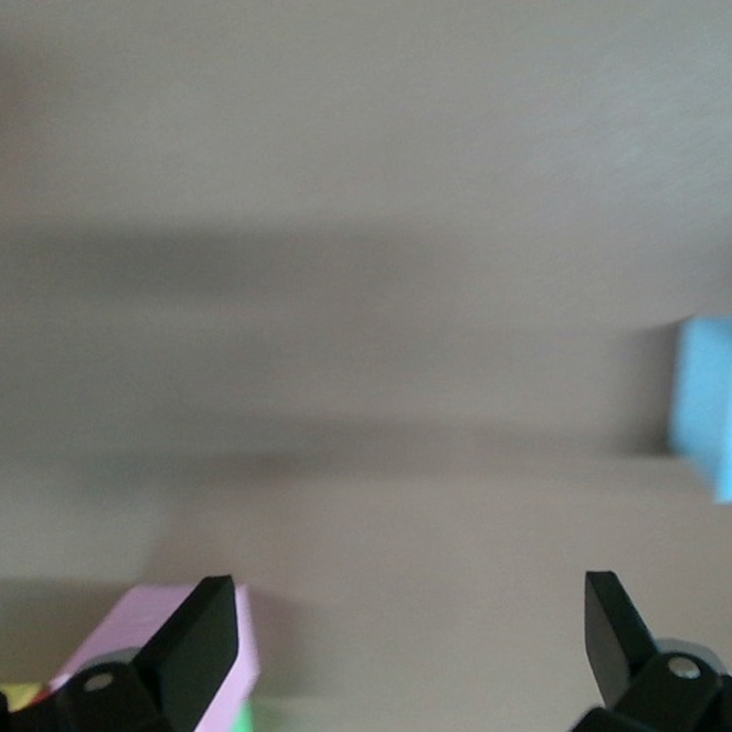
With respect to the pink block at column 147, row 606, the fingertips show up on the right side of the frame.
best vertical move in the frame to get closer to the pink block at column 147, row 606: down
